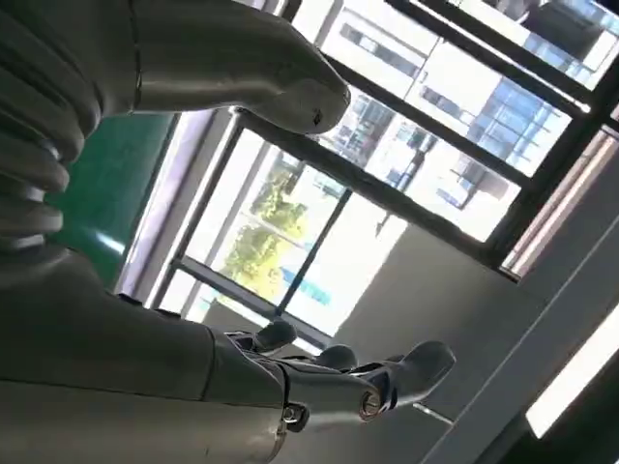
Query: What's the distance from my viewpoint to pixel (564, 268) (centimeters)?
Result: 292.7 cm
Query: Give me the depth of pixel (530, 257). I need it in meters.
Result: 2.973 m
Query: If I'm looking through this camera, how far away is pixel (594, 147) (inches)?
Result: 111.6 in
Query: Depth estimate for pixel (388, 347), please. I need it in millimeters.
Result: 3265 mm
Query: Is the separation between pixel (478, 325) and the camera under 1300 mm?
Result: No
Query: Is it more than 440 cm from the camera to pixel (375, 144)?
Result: No
